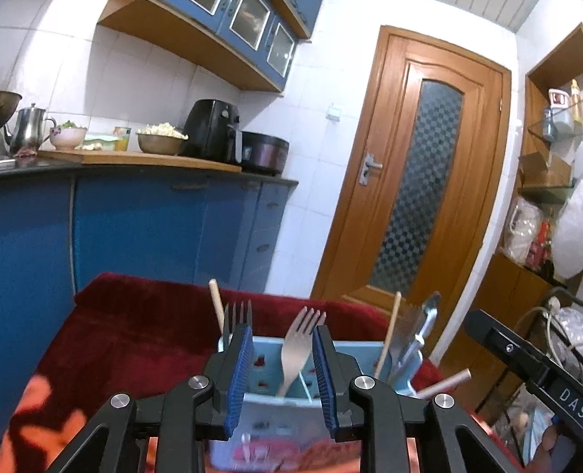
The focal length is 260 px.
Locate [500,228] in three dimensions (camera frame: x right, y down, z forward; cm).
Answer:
(112.6, -7.9, 110.2)

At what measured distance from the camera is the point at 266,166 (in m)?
1.332

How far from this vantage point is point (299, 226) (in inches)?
61.65

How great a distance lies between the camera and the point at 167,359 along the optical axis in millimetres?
262

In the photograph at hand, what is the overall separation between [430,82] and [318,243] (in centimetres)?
120.3

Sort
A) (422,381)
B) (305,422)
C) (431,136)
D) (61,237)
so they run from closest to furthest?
(305,422) < (422,381) < (61,237) < (431,136)

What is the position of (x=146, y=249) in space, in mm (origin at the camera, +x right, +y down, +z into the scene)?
(-388, 26, 633)

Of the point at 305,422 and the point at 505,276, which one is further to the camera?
the point at 505,276

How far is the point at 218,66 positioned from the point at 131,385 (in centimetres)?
139.6

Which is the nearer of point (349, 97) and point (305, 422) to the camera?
point (305, 422)

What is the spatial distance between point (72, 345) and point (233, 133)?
1.018m

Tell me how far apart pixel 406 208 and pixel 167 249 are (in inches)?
47.15

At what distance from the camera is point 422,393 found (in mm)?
199

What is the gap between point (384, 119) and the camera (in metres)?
1.314

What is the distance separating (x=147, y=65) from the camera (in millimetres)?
851

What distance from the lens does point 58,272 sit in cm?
38.3

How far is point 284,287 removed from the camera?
1.654 metres

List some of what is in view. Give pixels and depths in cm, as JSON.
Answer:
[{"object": "wooden stick", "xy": [216, 302], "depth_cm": 17.2}, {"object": "wooden door", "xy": [419, 175], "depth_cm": 130.6}, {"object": "red patterned cloth", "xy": [128, 338], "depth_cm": 26.8}, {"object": "metal fork", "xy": [301, 343], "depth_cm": 19.3}, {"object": "light-blue utensil caddy", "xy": [266, 384], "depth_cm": 20.1}]
